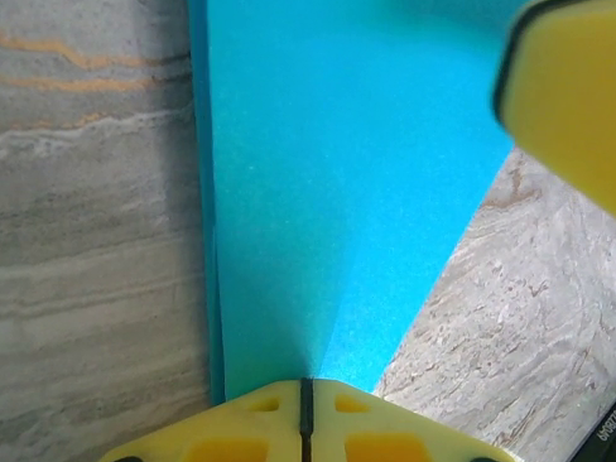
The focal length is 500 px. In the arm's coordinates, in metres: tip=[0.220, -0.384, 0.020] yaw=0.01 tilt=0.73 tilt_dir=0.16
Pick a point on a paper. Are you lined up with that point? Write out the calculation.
Paper: pixel (343, 171)
Going straight down, the gripper lands at: (285, 392)
Error right in the picture ≈ 0.011 m
Error up in the picture ≈ 0.043 m
Picture right, in the arm's axes = (cos(yaw), sin(yaw)) = (cos(0.01), sin(0.01)) = (1.000, 0.010)
Picture up, in the arm's axes = (-sin(yaw), cos(yaw)) = (-0.010, 1.000)
Move = error right × picture right + error up × picture up = 0.011 × (1.000, 0.010) + 0.043 × (-0.010, 1.000) = (0.011, 0.043) m
Goal = tip + move = (0.220, -0.384) + (0.011, 0.043) = (0.231, -0.341) m
Length of the move = √(0.011² + 0.043²) = 0.044 m
Lined up (within 0.02 m)? 0.044 ≥ 0.02, so no
